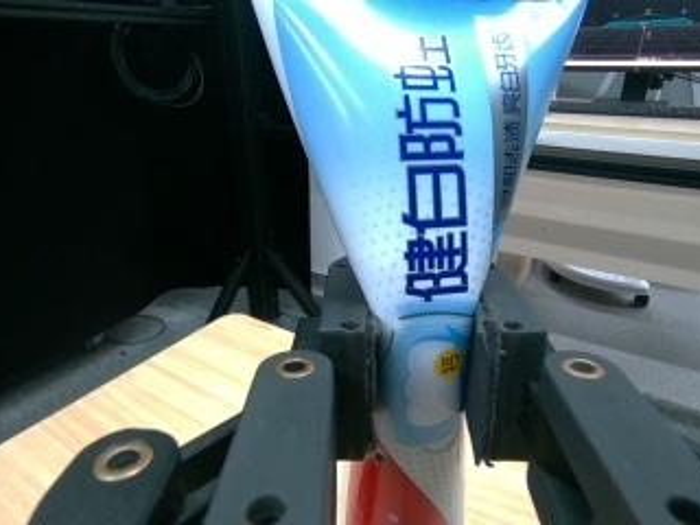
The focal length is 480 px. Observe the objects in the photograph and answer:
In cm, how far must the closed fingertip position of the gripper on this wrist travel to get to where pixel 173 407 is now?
44.3

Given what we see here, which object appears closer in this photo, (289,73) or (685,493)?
(685,493)

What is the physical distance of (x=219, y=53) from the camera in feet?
5.087

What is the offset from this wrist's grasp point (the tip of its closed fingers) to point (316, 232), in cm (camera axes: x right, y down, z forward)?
(-13.4, -11.3, 162.6)

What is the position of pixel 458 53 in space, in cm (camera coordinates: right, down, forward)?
(1.7, -3.3, 7.4)

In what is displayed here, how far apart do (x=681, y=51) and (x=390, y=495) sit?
1722mm

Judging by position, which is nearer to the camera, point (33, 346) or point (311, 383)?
point (311, 383)

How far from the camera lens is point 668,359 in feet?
4.901

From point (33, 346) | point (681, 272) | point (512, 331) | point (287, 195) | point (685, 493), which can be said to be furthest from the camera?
point (287, 195)

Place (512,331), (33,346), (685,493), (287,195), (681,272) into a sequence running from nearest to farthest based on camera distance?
(685,493) → (512,331) → (681,272) → (33,346) → (287,195)

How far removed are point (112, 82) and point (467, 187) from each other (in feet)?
4.922

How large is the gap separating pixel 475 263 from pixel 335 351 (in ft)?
0.091

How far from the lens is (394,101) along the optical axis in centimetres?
7.4

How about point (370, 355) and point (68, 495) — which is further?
point (370, 355)

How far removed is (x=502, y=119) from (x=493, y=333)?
35mm

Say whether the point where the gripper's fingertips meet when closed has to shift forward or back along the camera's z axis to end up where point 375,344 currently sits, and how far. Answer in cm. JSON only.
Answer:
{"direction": "back", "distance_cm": 2.9}

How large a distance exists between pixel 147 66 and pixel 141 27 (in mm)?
102

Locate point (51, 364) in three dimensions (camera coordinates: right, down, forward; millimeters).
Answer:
(-974, 333, 1590)

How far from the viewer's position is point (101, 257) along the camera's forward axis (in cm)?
145.4

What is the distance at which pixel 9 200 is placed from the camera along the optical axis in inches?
48.18

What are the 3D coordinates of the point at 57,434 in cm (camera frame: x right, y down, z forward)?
(-27.5, 16.2, 45.9)

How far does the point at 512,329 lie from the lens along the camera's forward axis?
7.5 centimetres

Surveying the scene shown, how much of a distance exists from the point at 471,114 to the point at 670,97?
6.620 feet

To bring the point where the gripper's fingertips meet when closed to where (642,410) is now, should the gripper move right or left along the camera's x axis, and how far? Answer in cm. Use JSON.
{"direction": "right", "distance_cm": 2.4}

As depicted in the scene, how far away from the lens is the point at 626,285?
1780 mm

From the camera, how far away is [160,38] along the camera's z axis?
138.8cm

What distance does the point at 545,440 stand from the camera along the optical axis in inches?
2.76
